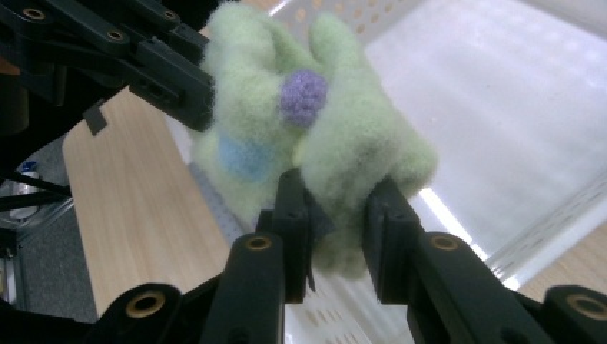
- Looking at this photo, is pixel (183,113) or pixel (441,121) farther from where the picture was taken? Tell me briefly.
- Between pixel (183,113) and pixel (441,121), the object deeper in the scene is pixel (441,121).
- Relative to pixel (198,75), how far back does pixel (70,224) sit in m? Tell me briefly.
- The camera's distance to pixel (70,224) is greater than its distance to pixel (198,75) by 1.113 m.
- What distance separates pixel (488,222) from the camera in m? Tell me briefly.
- The camera sees pixel (488,222) at a depth of 0.196 m.
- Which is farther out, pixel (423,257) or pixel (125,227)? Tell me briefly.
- As for pixel (423,257) and pixel (125,227), the farther away is pixel (125,227).
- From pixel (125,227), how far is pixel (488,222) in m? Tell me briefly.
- Between pixel (125,227) and pixel (488,222), the distance is 0.295 m.
